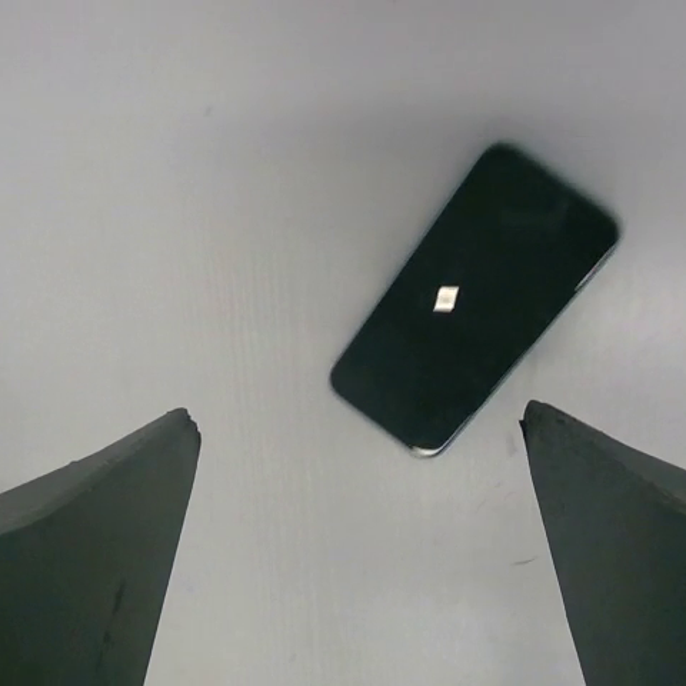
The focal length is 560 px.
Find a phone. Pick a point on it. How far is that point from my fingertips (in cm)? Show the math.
Where the fingertips would meet: at (359, 416), depth ≈ 14.9 cm
Phone: at (516, 242), depth ≈ 24.5 cm
Ahead = object depth − fingertip depth = 24.5 − 14.9 = 9.6 cm
Right of the fingertips ≈ 6.8 cm
Down from the fingertips ≈ -6.5 cm
Straight-line distance = √(ahead² + right² + down²) = √(9.6² + 6.8² + (-6.5)²) = 13.4 cm
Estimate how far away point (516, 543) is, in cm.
29.1
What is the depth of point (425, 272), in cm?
26.0
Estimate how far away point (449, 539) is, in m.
0.300
